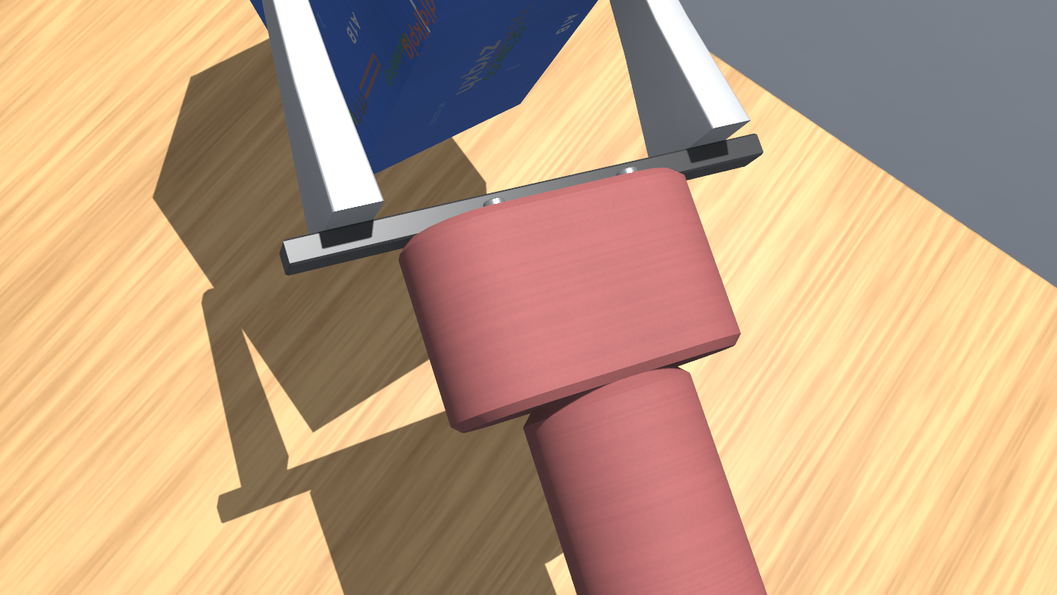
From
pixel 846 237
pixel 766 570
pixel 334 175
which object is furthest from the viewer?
pixel 846 237

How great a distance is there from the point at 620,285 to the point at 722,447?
0.151m

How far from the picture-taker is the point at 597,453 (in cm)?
22.3

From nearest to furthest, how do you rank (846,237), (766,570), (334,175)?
1. (334,175)
2. (766,570)
3. (846,237)

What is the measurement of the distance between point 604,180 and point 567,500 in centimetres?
7.2

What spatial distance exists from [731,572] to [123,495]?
207 mm

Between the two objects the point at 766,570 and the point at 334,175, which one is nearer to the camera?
the point at 334,175

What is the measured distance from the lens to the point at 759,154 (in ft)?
0.881

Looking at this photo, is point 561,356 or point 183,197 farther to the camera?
point 183,197

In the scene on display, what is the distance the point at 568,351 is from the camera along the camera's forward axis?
22.3 cm

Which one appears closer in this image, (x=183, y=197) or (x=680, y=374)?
(x=680, y=374)

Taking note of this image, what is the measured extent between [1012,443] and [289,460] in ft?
0.835

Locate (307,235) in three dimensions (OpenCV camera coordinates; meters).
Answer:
(-0.048, -0.013, 0.226)

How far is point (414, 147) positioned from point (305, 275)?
7.2 centimetres

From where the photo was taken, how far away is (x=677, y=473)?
22.3 centimetres

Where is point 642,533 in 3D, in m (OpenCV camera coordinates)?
(0.024, 0.050, 0.220)

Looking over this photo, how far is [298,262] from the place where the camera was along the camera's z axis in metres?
0.224

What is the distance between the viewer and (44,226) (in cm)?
36.2

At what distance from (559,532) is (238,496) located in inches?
5.76

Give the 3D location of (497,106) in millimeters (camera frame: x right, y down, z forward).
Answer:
(-10, -61, 334)

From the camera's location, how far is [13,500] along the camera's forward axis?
332 mm

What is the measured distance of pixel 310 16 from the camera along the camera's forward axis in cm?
23.5

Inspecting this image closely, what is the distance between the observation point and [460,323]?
8.81 inches
